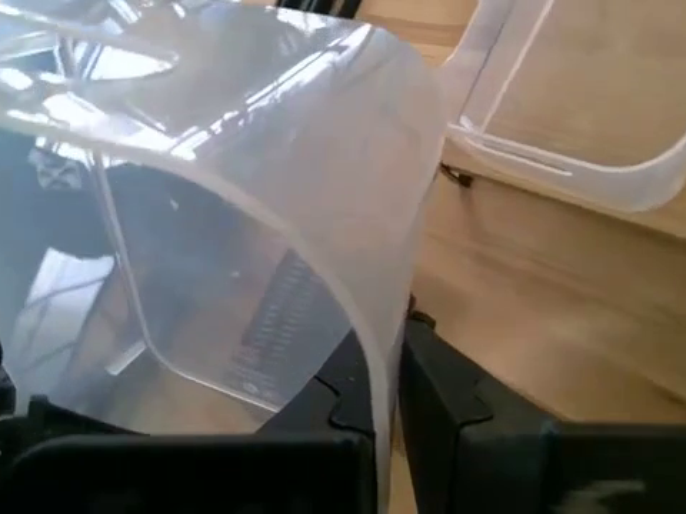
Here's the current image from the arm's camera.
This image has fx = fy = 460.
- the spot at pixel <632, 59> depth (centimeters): 27.2
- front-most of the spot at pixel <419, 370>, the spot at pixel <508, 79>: spot at pixel <419, 370>
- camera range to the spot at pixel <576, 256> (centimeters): 30.1
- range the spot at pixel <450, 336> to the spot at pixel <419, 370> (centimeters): 26.9
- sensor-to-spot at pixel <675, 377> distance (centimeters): 25.6
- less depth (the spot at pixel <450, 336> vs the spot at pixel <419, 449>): spot at pixel <419, 449>
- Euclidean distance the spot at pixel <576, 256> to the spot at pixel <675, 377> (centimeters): 8.8
